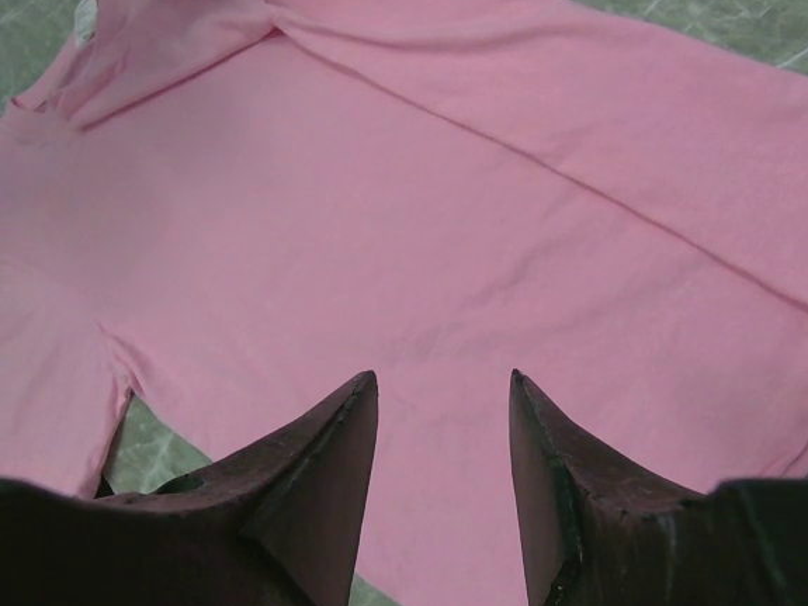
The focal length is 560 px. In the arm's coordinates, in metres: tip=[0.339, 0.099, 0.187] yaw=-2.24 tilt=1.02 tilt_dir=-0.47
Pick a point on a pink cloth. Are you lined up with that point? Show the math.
Pink cloth: at (276, 190)
Where the gripper would land if it went straight down: (546, 384)
Offset right in the picture: about -0.185 m
Offset up in the picture: about 0.132 m
Picture right, in the arm's axes = (cos(yaw), sin(yaw)) = (cos(-2.24), sin(-2.24)) = (-0.620, -0.784)
Picture up, in the arm's axes = (-sin(yaw), cos(yaw)) = (0.784, -0.620)
Move = offset right * picture right + offset up * picture up = -0.185 * (-0.620, -0.784) + 0.132 * (0.784, -0.620) = (0.218, 0.063) m
New position = tip + move = (0.339, 0.099) + (0.218, 0.063) = (0.557, 0.162) m
Length of the move = sqrt(0.218^2 + 0.063^2) = 0.227 m
Lined up (within 0.02 m)? 0.227 >= 0.02, so no
